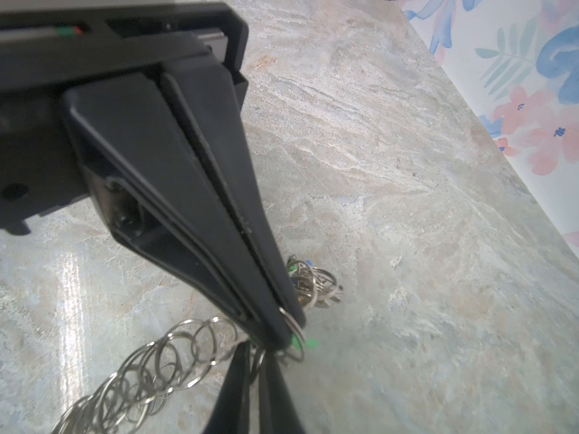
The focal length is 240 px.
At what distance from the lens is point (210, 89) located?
69mm

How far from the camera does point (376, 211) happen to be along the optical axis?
33.0 cm

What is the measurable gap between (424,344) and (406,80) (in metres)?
0.42

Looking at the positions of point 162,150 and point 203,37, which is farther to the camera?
point 203,37

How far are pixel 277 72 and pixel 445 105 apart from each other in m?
0.32

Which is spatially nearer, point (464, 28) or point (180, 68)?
point (180, 68)

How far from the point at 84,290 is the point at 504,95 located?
68.6cm

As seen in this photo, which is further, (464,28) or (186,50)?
(464,28)

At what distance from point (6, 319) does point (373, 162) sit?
1.362ft

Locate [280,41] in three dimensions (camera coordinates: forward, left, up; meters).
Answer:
(0.404, 0.018, 0.271)

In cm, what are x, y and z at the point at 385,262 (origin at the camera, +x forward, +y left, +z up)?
(30.4, -10.8, -5.0)

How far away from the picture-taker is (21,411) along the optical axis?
0.14m

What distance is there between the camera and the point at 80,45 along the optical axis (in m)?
0.05

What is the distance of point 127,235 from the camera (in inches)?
3.34

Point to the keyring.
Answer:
(135, 376)

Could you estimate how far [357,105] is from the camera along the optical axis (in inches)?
15.92

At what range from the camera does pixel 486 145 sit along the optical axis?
483 mm

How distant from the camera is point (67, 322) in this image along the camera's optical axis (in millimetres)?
168
